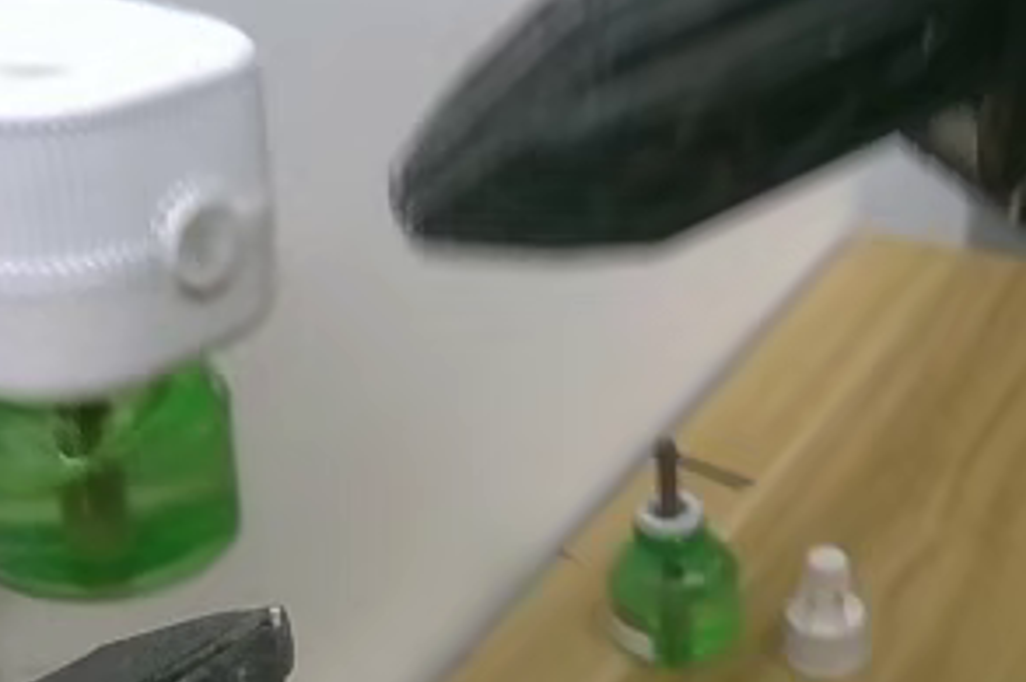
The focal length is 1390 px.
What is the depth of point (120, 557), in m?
0.209
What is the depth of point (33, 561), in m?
0.205
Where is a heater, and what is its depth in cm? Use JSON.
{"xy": [36, 176], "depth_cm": 17.3}
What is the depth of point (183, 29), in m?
0.198
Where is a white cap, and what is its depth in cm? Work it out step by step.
Pixel: (831, 613)
Edge pixels: (826, 543), (826, 676)
Apparent span = 676 - 543 = 133 px
True span ≈ 4.4 cm
Distance from the camera = focal length · true span / apparent span = 1390 · 4.4 / 133 = 46.0 cm
